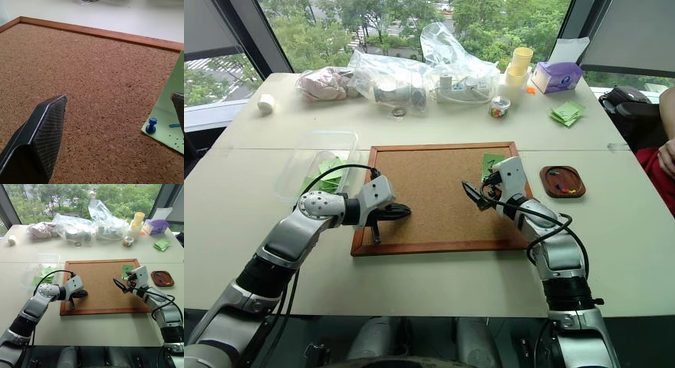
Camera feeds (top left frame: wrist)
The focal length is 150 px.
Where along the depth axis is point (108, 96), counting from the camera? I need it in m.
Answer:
0.141 m
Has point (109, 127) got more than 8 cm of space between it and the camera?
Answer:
Yes
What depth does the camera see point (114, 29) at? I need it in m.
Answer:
0.253 m
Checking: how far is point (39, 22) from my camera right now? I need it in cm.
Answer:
27.3 cm
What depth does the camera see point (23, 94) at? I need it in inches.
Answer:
6.1 in
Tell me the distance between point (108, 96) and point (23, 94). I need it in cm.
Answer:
8.6 cm
